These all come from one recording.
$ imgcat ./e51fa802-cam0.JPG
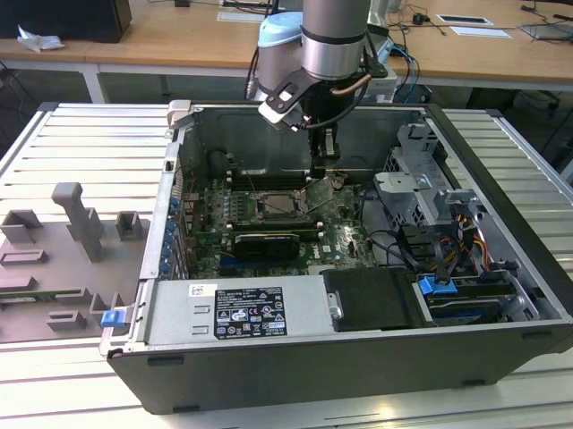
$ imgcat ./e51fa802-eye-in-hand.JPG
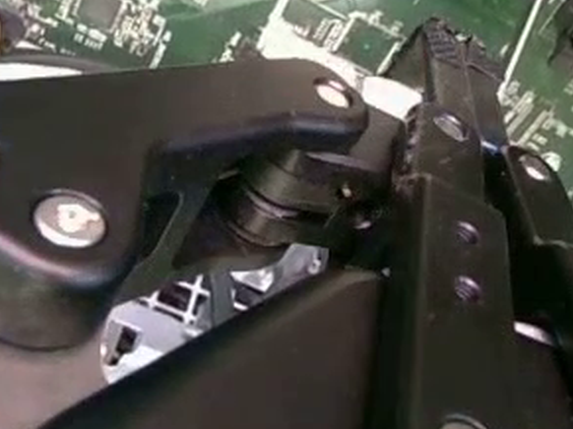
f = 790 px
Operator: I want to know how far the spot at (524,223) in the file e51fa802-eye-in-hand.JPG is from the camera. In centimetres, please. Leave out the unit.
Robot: 11
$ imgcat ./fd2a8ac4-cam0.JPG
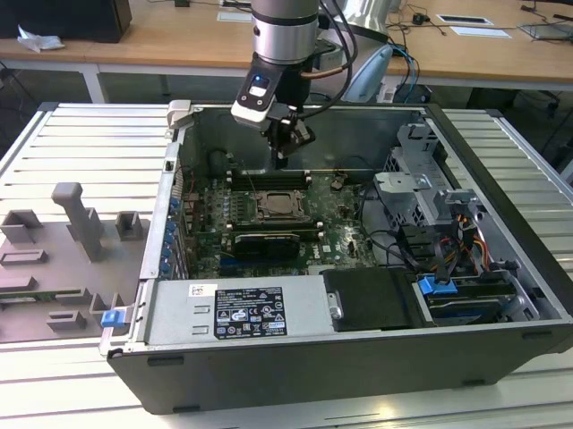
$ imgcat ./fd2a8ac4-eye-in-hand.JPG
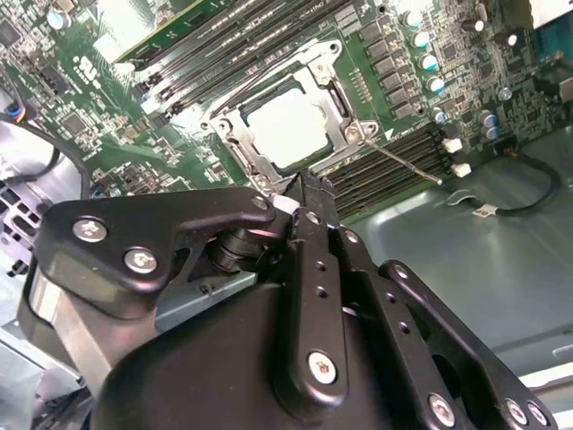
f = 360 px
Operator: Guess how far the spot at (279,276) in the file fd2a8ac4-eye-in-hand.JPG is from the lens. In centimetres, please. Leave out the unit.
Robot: 10
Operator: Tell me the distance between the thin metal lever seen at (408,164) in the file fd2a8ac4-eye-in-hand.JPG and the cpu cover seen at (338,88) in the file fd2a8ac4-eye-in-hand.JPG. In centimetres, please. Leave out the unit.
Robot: 7
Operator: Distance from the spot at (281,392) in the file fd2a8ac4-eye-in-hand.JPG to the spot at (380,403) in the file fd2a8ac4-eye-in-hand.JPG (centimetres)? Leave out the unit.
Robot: 2
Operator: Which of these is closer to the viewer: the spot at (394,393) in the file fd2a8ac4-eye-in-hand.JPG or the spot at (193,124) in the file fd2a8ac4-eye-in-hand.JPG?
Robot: spot at (394,393) in the file fd2a8ac4-eye-in-hand.JPG
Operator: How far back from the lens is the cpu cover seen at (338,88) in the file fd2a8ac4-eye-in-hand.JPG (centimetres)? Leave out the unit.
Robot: 22
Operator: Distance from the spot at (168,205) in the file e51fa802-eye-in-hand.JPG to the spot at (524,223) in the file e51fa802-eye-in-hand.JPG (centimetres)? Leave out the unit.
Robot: 5
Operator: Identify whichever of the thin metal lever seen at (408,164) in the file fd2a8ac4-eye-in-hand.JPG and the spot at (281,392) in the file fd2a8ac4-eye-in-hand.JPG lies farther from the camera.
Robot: thin metal lever seen at (408,164) in the file fd2a8ac4-eye-in-hand.JPG
